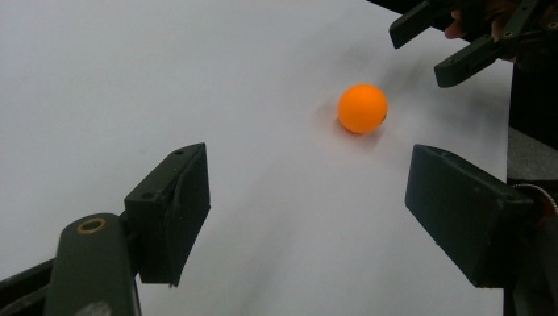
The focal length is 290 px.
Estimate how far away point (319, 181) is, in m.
0.209
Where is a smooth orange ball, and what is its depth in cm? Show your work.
Location: (363, 102)
Edge pixels: (337, 109), (387, 109)
Size in the image = 387 - 337 = 50 px
True size: about 3.9 cm
Depth = focal length * true size / size in the image = 290 * 3.9 / 50 = 22.6 cm
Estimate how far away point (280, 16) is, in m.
0.354
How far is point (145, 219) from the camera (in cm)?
6.6
